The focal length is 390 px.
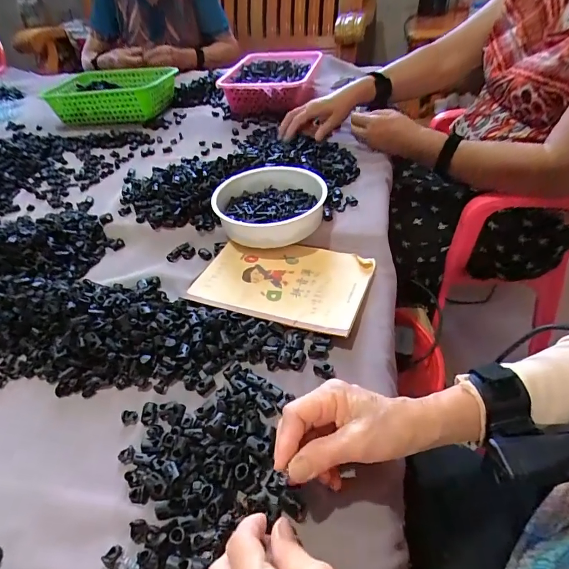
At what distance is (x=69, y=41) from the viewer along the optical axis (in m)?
2.13

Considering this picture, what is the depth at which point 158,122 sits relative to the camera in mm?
952

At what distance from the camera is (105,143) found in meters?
0.87

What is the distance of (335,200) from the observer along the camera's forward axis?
1.979 ft

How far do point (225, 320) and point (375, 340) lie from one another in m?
0.17

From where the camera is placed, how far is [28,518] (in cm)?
31.7

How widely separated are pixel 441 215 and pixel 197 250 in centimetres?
48.2

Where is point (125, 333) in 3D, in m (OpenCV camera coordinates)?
(-0.175, 0.053, 0.428)

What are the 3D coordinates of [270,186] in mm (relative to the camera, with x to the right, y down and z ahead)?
(-23, -159, 631)

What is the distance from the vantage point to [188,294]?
1.596 feet

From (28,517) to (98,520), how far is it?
0.06 meters

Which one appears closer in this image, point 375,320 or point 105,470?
point 105,470

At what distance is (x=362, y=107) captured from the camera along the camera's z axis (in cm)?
81.1

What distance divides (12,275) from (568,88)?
835 mm

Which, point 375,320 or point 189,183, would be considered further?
point 189,183

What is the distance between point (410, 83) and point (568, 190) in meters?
0.39

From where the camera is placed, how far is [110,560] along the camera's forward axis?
285 mm

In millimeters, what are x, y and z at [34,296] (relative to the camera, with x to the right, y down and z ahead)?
(-300, 15, 469)

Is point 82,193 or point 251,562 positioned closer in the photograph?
point 251,562

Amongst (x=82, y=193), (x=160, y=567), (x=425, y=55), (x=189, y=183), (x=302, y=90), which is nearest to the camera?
(x=160, y=567)

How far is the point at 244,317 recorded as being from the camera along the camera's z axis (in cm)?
45.0

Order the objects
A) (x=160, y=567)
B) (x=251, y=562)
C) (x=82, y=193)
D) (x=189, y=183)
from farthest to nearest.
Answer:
(x=82, y=193) → (x=189, y=183) → (x=160, y=567) → (x=251, y=562)

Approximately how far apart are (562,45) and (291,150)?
443 mm
